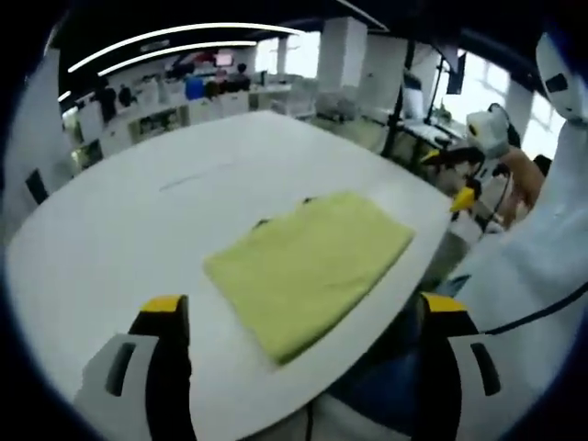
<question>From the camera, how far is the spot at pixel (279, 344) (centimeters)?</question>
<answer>21.2 cm</answer>
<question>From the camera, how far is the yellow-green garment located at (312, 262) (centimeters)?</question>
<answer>31.7 cm</answer>
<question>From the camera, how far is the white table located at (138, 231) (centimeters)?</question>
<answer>31.8 cm</answer>
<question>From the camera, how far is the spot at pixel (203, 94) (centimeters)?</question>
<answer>182.9 cm</answer>
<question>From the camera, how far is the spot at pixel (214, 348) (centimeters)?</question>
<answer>19.3 cm</answer>
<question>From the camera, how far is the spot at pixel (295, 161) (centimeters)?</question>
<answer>59.2 cm</answer>
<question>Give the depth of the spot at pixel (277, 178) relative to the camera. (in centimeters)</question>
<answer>50.6 cm</answer>
